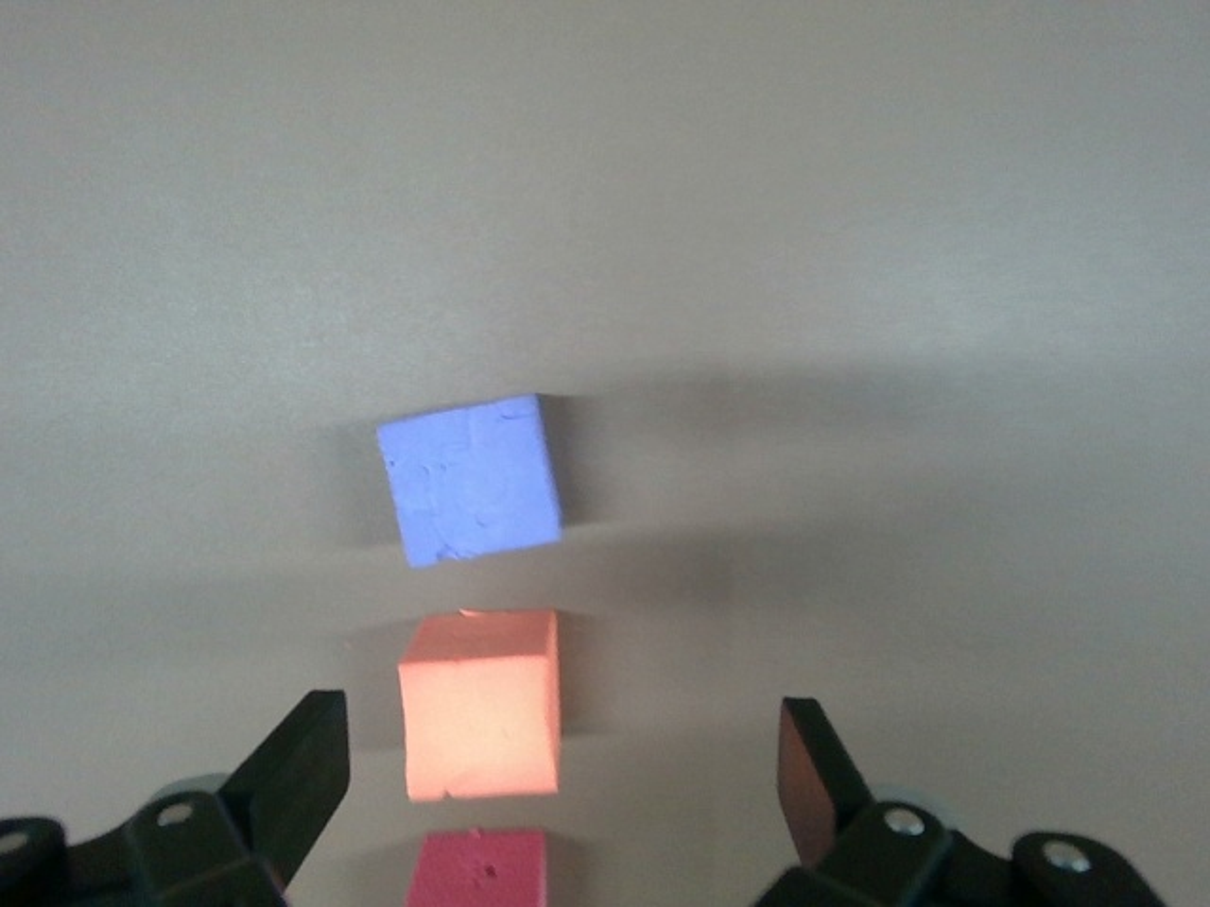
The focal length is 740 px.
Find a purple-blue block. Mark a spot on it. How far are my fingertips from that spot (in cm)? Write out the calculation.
Where the fingertips would meet: at (564, 738), depth ≈ 16.4 cm
Purple-blue block: at (467, 471), depth ≈ 28.7 cm
Forward = object depth - fingertip depth = 28.7 - 16.4 = 12.3 cm
Right of the fingertips ≈ -4.6 cm
Down from the fingertips ≈ -5.8 cm
Distance = √(forward² + right² + down²) = √(12.3² + (-4.6)² + (-5.8)²) = 14.4 cm
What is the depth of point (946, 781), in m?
0.381
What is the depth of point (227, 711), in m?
0.354
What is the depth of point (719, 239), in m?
0.339
